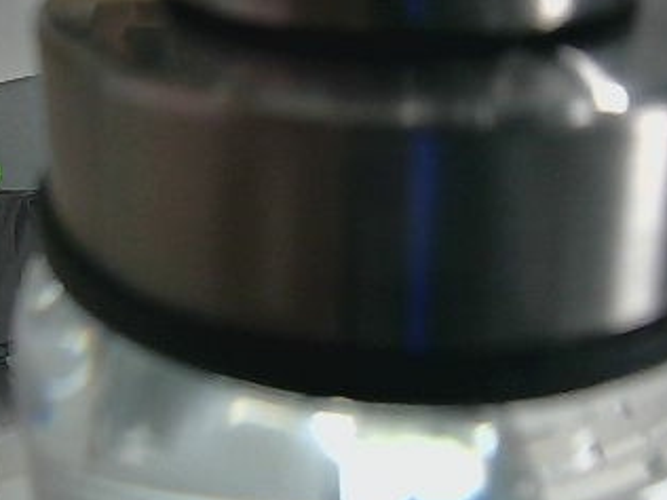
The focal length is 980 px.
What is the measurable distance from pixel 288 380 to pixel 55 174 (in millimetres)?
47

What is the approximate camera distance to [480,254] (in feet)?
0.402

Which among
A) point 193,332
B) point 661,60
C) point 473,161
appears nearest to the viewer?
point 473,161

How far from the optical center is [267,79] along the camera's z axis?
4.72 inches

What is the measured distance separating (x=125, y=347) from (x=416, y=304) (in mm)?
56

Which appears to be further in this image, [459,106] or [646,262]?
[646,262]

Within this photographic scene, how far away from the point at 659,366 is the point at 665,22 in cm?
10.1

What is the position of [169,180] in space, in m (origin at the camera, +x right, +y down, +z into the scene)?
(-0.021, -0.009, 0.124)

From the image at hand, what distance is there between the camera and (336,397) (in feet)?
0.472

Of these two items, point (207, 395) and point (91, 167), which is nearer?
point (91, 167)

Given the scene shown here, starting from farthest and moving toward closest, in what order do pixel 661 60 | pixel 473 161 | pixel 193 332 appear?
pixel 661 60 > pixel 193 332 > pixel 473 161

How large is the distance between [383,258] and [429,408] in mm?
28

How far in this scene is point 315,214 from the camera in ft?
0.383

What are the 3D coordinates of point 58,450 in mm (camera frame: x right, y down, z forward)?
(-49, 35, 172)

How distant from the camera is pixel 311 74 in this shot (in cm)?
12.1

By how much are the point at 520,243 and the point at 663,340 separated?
43 millimetres

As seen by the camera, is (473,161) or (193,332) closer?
(473,161)

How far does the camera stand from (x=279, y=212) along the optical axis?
11.7 centimetres

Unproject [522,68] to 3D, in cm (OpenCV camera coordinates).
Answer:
(2.5, -2.4, 13.1)

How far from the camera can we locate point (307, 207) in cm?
11.7

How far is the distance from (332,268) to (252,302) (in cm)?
1.3

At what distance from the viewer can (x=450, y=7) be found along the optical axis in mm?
137

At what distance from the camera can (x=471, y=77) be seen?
0.125 meters
